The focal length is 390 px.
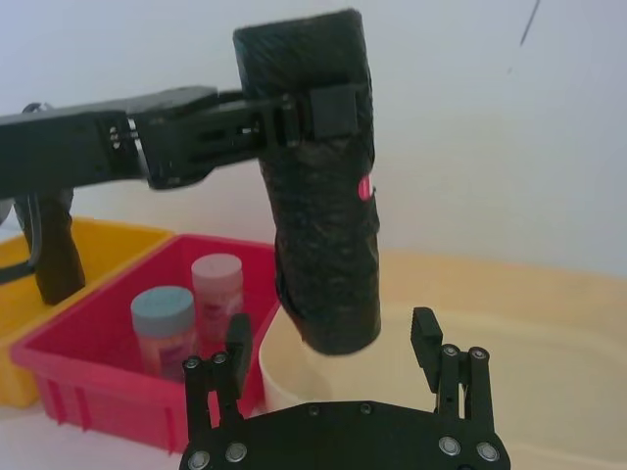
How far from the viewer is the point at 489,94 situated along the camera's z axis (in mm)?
406

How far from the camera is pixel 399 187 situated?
1.578 feet

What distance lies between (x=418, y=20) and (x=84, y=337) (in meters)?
0.458

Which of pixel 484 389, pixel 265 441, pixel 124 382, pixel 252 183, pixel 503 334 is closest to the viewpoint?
pixel 265 441

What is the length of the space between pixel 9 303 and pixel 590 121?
26.67 inches

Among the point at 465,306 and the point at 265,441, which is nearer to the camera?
the point at 265,441

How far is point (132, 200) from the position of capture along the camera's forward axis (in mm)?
586

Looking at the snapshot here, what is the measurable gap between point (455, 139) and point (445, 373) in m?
0.355

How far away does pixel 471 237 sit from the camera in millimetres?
484

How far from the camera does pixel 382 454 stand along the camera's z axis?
0.098 metres

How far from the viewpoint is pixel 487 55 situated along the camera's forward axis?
391 mm

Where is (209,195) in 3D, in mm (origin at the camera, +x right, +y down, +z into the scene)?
(-152, -57, 551)

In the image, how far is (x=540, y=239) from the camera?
1.523 ft

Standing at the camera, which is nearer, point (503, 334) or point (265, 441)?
point (265, 441)

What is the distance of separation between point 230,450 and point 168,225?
0.525m

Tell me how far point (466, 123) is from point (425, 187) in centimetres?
8.6

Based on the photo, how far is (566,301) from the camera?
42.7 cm

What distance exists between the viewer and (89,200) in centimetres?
60.5

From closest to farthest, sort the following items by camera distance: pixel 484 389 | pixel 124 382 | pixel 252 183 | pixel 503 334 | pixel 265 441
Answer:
pixel 265 441 → pixel 484 389 → pixel 124 382 → pixel 503 334 → pixel 252 183

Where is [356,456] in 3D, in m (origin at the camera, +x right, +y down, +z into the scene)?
(0.010, 0.057, 0.097)

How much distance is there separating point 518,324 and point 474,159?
0.635ft

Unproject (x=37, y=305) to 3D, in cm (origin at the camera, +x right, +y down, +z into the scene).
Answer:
(-33.7, 8.6, 46.2)

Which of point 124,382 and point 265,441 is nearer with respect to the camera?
point 265,441
